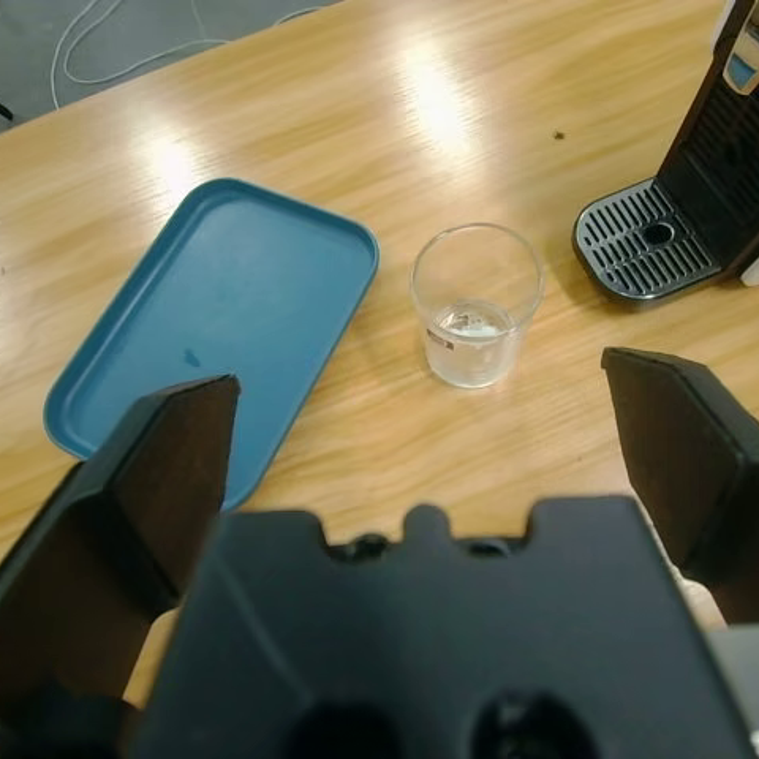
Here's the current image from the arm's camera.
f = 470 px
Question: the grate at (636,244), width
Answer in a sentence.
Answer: To fit around the grate at (636,244), the fingers should spread 7.2 centimeters.

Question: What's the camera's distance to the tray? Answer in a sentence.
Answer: Looking through the camera, the tray is about 35.6 centimeters away.

